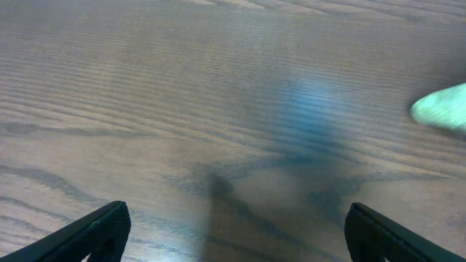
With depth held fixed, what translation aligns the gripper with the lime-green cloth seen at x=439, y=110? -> 17.5 cm right / 0.1 cm up
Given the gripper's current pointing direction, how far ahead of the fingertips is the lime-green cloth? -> 11.7 cm
